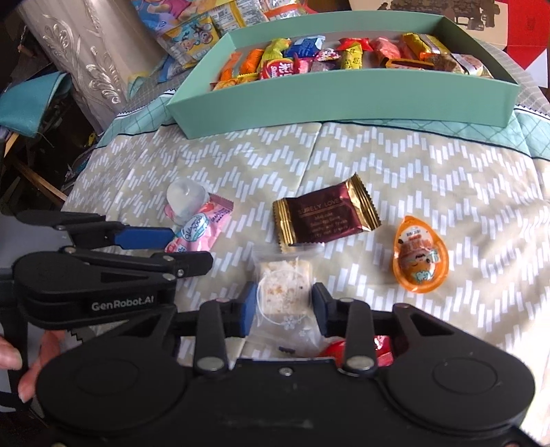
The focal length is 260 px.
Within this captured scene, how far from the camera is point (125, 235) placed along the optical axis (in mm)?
181

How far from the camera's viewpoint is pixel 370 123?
23.3 cm

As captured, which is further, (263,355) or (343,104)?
(343,104)

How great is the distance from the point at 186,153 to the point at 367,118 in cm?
20.3

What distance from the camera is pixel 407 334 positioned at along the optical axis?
6.7 centimetres

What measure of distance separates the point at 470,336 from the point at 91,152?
1.19 m

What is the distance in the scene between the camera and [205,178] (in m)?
0.25

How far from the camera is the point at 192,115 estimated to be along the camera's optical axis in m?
0.25

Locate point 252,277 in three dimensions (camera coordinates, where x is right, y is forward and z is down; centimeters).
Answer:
(-2.4, 18.8, 3.8)

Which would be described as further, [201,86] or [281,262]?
[201,86]

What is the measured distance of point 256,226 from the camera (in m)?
0.21

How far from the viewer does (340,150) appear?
22.6 cm

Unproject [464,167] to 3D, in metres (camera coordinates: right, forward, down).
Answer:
(0.160, 0.182, -0.053)

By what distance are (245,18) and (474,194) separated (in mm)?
447

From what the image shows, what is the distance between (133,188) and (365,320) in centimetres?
31.5

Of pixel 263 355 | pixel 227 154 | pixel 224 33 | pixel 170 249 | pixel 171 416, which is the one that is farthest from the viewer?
pixel 224 33

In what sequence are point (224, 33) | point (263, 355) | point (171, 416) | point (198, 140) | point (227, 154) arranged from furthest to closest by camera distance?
point (224, 33)
point (198, 140)
point (227, 154)
point (263, 355)
point (171, 416)

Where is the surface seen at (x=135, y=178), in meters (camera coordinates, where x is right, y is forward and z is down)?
(-0.194, 0.291, -0.064)

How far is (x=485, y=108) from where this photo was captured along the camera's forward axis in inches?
6.95

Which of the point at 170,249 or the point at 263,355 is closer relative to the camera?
the point at 263,355

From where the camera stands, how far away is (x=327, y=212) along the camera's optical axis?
189 millimetres

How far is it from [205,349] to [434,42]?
1.437 ft

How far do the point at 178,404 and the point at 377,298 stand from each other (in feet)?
0.47
